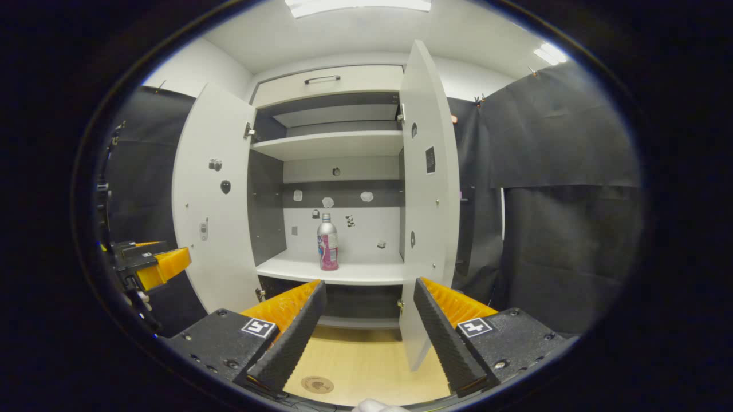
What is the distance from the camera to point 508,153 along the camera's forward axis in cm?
75.3

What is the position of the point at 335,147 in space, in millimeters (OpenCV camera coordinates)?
(-104, -237, 572)

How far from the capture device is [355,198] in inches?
28.95

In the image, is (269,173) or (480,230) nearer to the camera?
(269,173)

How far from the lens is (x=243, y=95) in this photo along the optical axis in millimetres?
925

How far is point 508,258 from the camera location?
816 mm

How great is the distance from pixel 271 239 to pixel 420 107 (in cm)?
65.9

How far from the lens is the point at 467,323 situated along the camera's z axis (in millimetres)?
66

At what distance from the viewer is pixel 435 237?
23.7 centimetres

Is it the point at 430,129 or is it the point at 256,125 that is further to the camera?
the point at 256,125

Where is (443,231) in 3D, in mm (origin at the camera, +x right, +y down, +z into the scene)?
(93, 29, 209)

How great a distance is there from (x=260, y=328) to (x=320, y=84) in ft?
2.06

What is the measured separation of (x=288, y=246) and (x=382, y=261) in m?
0.42

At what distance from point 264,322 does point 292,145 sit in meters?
0.55

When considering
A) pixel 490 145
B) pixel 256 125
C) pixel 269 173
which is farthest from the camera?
pixel 490 145

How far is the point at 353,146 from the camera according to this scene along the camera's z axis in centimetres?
56.9

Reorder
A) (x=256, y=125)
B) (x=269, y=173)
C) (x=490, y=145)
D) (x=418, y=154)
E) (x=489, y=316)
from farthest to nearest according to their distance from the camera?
(x=490, y=145) → (x=269, y=173) → (x=256, y=125) → (x=418, y=154) → (x=489, y=316)

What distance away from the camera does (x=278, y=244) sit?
0.68m

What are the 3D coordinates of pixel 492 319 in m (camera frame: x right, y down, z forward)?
(0.065, 0.064, 0.062)

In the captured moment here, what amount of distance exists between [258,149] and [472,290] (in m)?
1.44

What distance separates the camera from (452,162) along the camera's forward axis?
0.618 feet

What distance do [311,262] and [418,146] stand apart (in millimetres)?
549
